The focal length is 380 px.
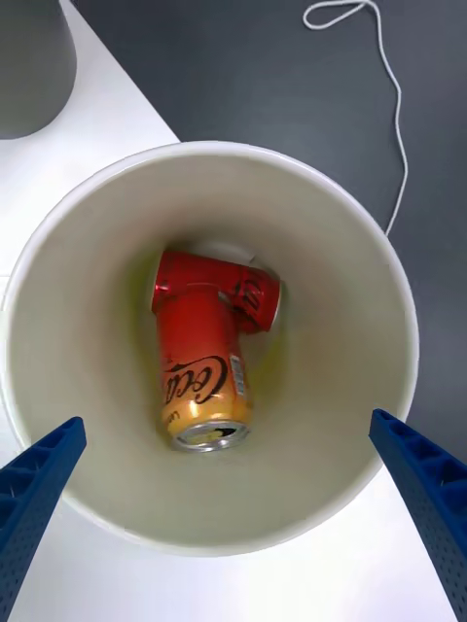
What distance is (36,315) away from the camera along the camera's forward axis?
0.20m

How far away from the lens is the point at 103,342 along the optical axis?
301 mm

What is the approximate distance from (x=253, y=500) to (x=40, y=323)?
162 mm

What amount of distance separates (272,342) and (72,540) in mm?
310

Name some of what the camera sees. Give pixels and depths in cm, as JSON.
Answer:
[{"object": "green bin", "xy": [332, 293], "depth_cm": 27.6}, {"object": "can", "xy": [204, 374], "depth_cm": 29.4}]

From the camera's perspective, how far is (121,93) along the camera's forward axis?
0.39 meters

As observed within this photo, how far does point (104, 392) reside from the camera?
11.00 inches

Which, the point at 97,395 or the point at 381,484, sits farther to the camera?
the point at 381,484

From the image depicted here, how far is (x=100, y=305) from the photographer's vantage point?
0.29 metres

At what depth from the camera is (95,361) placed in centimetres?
28.2

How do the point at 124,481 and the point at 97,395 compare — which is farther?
the point at 97,395

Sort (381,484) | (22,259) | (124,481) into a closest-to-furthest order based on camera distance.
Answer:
(22,259) → (124,481) → (381,484)

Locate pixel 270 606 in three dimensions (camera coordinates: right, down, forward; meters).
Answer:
(0.048, 0.341, 0.438)

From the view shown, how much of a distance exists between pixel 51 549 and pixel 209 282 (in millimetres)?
344

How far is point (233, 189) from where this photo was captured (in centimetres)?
22.6

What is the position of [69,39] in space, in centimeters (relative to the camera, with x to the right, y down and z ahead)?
(-15.3, -26.3, 36.1)

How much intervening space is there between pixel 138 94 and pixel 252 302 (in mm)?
249

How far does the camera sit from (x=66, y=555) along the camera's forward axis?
1.363 feet
